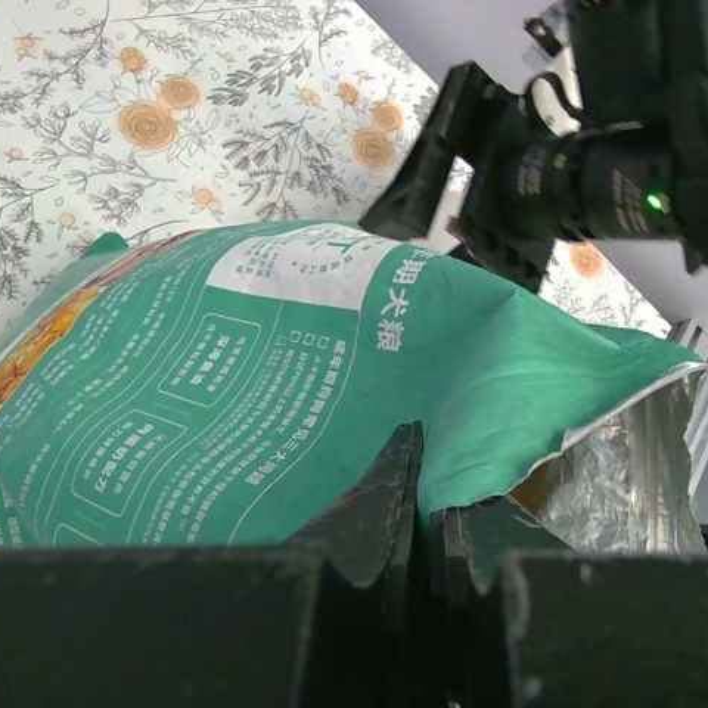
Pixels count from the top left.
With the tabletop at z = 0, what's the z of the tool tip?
The tips are 32.3 centimeters up.

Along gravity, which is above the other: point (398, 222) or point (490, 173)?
Point (490, 173) is higher.

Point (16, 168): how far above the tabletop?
Its height is 0.0 centimeters.

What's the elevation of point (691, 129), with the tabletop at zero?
Its height is 30.5 centimeters.

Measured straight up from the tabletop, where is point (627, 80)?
It's 29.1 centimeters up.

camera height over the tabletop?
The camera is at 45.7 centimeters.

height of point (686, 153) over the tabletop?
It's 30.0 centimeters up.

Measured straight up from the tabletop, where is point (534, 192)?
Its height is 21.6 centimeters.

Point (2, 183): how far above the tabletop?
Its height is 0.0 centimeters.

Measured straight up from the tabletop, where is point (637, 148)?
It's 27.6 centimeters up.

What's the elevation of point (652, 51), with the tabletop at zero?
It's 30.6 centimeters up.

